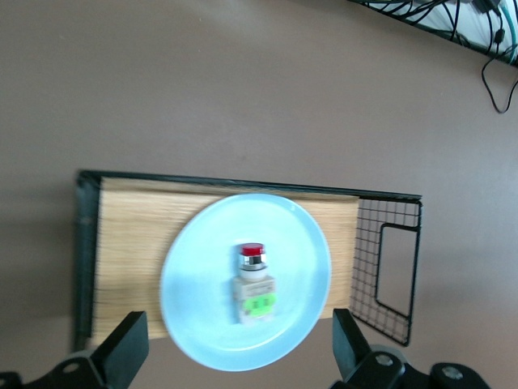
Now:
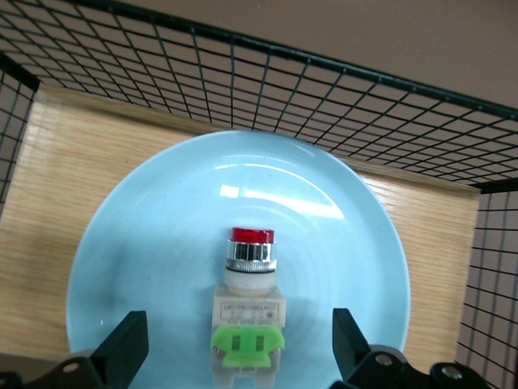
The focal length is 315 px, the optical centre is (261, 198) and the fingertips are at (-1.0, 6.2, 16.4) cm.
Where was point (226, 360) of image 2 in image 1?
[251, 314]
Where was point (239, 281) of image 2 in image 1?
[251, 275]
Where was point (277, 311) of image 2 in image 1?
[272, 285]
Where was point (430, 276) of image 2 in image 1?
[337, 247]
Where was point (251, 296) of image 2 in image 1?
[258, 281]
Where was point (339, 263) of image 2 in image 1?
[294, 252]
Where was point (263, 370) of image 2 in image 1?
[269, 314]
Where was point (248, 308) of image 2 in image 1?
[259, 287]
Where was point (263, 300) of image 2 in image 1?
[265, 282]
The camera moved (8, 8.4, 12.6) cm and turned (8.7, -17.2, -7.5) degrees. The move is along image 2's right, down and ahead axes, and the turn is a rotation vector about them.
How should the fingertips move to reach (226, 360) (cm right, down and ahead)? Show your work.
In image 1: (251, 314)
Lens distortion: small
Corrected for the turn = (251, 314) rotated by (-8.7, 17.2, 7.5) degrees = (330, 381)
Shift in x = 330 - 226 = 104 px
Pixels from centre = 330 - 261 = 69 px
Depth = (focal length * move right - pixels from centre * move ahead) / shift = (315 * 8 - 69 * 12.6) / 104 = (2520 - 869.4) / 104 = 1650.6 / 104 = 15.9 cm
Right of the camera = (x - centre x) * depth / focal length = (226 - 261) * 15.9 / 315 = -1.8 cm
Down from the camera = (y - centre y) * depth / focal length = (360 - 198) * 15.9 / 315 = 8.2 cm
From the fingertips = (right, down, depth) - fingertips = (-1.8, 8.2, 15.9) - (-1.0, 6.2, 16.4) = (-0.8, 2.0, -0.5) cm
Would the fingertips close on that exact spot? no
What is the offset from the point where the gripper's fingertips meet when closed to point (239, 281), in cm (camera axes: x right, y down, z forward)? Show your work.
In image 1: (251, 275)
Lens distortion: small
Corrected for the turn = (251, 275) rotated by (-8.7, 17.2, 7.5) degrees = (335, 336)
Shift in x = 335 - 239 = 96 px
Pixels from centre = 335 - 261 = 74 px
Depth = (focal length * move right - pixels from centre * move ahead) / shift = (315 * 8 - 74 * 12.6) / 96 = (2520 - 932.4) / 96 = 1587.6 / 96 = 16.5 cm
Right of the camera = (x - centre x) * depth / focal length = (239 - 261) * 16.5 / 315 = -1.2 cm
Down from the camera = (y - centre y) * depth / focal length = (281 - 198) * 16.5 / 315 = 4.3 cm
From the fingertips = (right, down, depth) - fingertips = (-1.2, 4.3, 16.5) - (-1.0, 6.2, 16.4) = (-0.2, -1.9, 0.1) cm
Would the fingertips close on that exact spot? maybe
